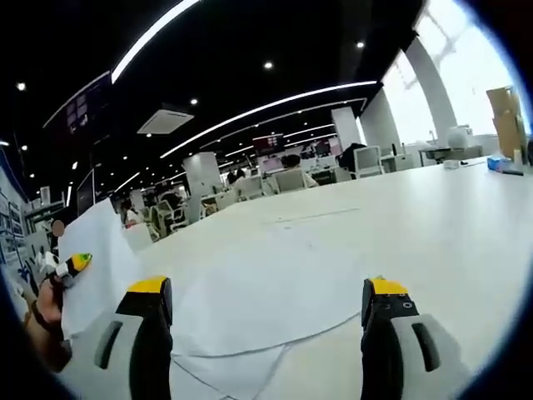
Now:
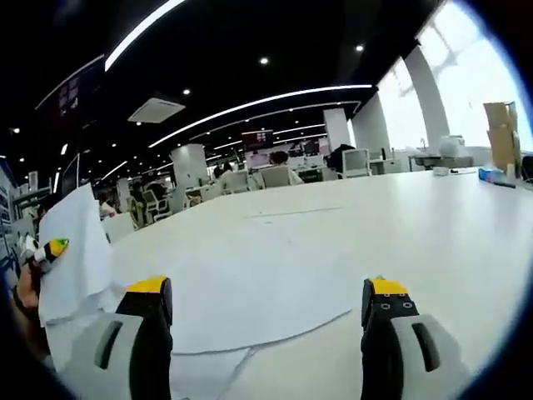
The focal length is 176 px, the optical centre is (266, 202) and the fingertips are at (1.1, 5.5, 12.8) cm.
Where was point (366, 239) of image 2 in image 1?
[382, 239]
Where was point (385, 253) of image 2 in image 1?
[398, 252]
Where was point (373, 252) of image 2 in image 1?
[387, 251]
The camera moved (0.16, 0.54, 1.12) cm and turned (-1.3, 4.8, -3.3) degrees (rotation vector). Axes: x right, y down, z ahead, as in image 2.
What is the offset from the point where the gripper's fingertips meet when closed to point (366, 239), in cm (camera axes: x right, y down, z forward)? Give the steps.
Same point in image 1: (382, 239)
Lens distortion: too large to triangulate
Depth ~ 23.6 cm
Right of the camera ~ 15.4 cm
Down from the camera ~ 5.7 cm
From the fingertips = (right, down, depth) - fingertips = (15.4, 5.7, 23.6) - (1.1, 5.5, 12.8) = (14.3, 0.2, 10.8) cm
Between the fingers? no
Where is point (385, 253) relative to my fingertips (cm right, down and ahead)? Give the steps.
Same point in image 1: (398, 252)
Lens distortion: too large to triangulate
Depth ~ 18.4 cm
Right of the camera ~ 15.4 cm
Down from the camera ~ 6.6 cm
From the fingertips = (right, down, depth) - fingertips = (15.4, 6.6, 18.4) - (1.1, 5.5, 12.8) = (14.3, 1.1, 5.6) cm
Between the fingers? no
